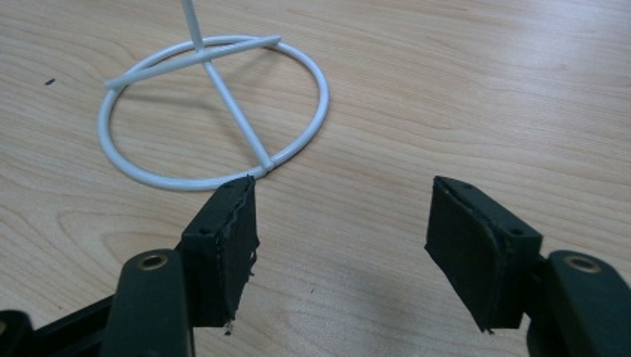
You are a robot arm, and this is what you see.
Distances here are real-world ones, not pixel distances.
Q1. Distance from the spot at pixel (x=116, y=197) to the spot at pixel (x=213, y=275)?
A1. About 0.117 m apart.

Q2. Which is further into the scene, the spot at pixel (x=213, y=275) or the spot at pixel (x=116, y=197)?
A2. The spot at pixel (x=116, y=197).

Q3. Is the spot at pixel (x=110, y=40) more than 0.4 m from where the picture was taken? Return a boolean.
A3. False

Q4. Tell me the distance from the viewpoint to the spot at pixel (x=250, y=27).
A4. 0.252 m or so.

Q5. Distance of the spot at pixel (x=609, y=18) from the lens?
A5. Somewhere near 0.263 m.

